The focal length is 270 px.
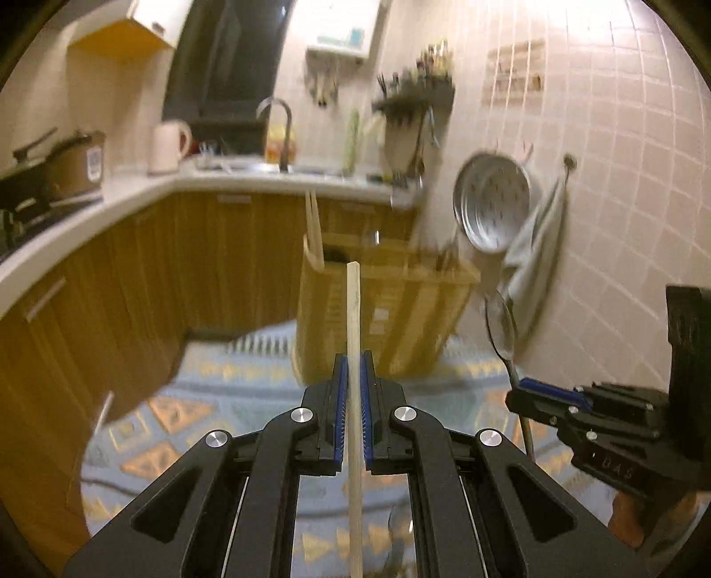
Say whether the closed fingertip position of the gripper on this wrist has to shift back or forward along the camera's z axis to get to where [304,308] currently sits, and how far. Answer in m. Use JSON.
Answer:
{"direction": "forward", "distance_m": 0.126}

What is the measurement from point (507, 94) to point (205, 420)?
3.267 feet

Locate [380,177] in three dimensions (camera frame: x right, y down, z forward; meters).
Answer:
(0.126, -0.586, 1.287)

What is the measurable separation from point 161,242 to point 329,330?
3.085 ft

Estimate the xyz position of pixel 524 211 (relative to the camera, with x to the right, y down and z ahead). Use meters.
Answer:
(0.430, -0.209, 0.577)

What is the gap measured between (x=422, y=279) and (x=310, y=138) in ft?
4.849

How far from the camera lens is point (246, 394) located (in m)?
0.258

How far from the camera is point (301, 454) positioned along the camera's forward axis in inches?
2.71

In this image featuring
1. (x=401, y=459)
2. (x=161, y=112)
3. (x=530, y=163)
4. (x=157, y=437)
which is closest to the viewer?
(x=401, y=459)

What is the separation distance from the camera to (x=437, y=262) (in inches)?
12.70

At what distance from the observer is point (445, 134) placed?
2.969ft

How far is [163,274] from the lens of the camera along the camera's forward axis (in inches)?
34.56

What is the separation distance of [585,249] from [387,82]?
114.7 cm

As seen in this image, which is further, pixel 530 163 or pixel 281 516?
pixel 530 163

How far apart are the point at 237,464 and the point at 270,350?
0.269 m

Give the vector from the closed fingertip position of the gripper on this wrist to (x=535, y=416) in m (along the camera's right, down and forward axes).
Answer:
(0.112, 0.042, 0.000)

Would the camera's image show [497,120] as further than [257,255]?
No

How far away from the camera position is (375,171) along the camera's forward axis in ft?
4.664

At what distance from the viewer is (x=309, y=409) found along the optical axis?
0.273ft

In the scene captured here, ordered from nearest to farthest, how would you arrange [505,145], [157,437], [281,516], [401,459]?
[281,516]
[401,459]
[157,437]
[505,145]

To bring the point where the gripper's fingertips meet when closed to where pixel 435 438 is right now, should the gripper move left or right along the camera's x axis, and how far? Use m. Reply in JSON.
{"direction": "right", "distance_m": 0.024}

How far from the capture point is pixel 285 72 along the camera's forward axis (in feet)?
3.712

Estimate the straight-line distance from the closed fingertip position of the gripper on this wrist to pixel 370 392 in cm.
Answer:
3.3

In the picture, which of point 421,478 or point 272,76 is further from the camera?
point 272,76

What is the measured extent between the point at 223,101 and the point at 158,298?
1.187 meters

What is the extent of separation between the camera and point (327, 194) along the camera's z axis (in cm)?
102.6

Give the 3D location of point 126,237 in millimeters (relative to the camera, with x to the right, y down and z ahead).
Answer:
(-665, -164, 575)
